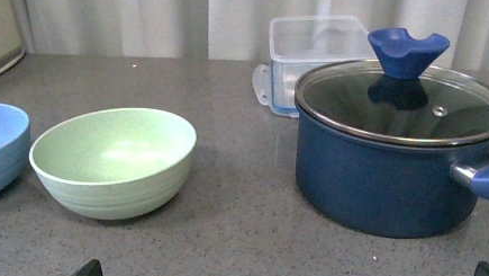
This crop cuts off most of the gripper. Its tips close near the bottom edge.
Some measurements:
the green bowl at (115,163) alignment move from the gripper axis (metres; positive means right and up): (-0.130, -0.137)
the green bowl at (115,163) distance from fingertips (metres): 0.351
